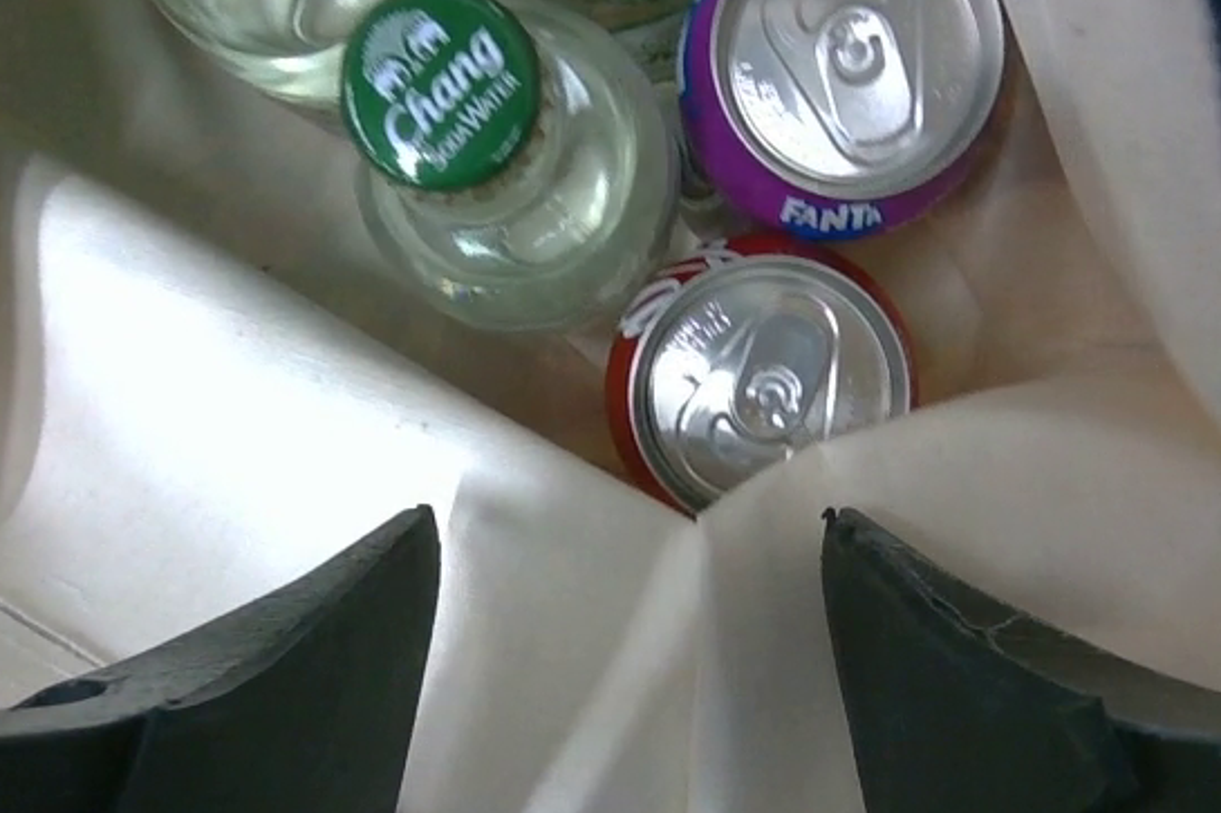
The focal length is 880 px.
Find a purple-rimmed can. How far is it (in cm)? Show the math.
Pixel: (841, 54)
Endpoints: (679, 70), (1000, 70)
Size in the image = 1000 - 679 = 321 px
Physical size: about 5.9 cm
Distance from the camera = focal length * physical size / size in the image = 880 * 5.9 / 321 = 16.2 cm
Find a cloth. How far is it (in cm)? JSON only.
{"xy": [157, 435], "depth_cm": 17.9}
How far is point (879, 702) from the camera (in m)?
0.117
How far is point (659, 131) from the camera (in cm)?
16.7
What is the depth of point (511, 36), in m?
0.110
